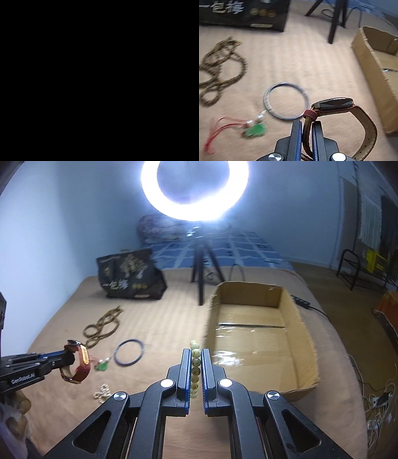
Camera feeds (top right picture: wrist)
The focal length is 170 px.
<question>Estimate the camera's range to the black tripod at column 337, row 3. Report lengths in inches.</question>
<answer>Close to 14.3 in.</answer>
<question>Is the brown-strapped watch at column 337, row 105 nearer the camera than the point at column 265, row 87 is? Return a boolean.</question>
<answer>true</answer>
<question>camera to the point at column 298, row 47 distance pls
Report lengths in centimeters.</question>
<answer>Depth: 35.4 cm.</answer>
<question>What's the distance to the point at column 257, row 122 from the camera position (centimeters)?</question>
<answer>It's 22.6 cm away.</answer>
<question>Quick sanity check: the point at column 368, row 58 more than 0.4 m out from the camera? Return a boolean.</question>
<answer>false</answer>
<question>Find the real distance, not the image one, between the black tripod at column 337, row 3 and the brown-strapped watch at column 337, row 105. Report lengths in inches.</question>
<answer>roughly 13.0 in</answer>
